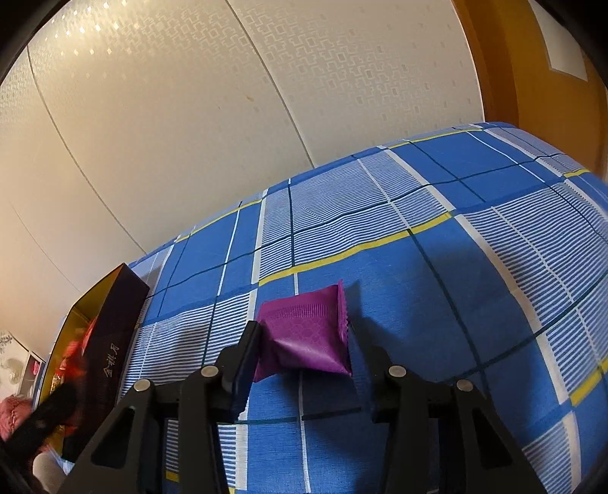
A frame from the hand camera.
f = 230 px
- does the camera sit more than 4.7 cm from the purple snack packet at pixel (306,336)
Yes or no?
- yes
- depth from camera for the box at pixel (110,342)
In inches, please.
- 7.4 in
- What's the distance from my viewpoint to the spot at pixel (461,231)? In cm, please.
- 14.0 cm
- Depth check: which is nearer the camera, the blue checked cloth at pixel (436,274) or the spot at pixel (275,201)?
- the blue checked cloth at pixel (436,274)
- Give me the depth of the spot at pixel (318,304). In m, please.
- 0.124 m
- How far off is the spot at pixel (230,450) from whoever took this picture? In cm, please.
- 10.0 cm
